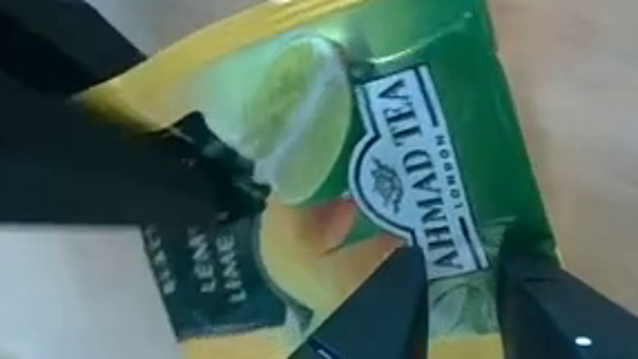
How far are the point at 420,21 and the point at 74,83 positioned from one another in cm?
5.6

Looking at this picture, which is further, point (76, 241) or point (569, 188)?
point (76, 241)

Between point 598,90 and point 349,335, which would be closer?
point 349,335

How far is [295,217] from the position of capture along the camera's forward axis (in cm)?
11.5

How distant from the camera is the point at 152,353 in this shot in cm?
16.0

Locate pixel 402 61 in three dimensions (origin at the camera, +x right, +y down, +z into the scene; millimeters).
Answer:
(12, -17, 101)

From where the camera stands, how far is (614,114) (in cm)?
9.6

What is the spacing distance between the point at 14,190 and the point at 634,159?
89mm

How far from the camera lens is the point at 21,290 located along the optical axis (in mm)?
186

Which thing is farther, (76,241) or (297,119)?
(76,241)

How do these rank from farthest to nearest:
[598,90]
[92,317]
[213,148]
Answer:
1. [92,317]
2. [213,148]
3. [598,90]

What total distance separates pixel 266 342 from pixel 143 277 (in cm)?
4.4

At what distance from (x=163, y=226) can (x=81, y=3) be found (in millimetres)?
38

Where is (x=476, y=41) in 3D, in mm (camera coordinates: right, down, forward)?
(22, -19, 97)

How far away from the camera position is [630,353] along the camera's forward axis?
0.07m

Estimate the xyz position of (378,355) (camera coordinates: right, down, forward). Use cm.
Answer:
(0.6, 1.7, 7.2)

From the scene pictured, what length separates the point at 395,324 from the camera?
79 mm

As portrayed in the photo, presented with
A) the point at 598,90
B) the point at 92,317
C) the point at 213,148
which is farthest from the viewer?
the point at 92,317

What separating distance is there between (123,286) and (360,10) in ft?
0.30

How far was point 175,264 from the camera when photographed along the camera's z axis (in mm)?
129

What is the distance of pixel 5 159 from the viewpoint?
0.10 metres

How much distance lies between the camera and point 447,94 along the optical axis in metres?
0.10
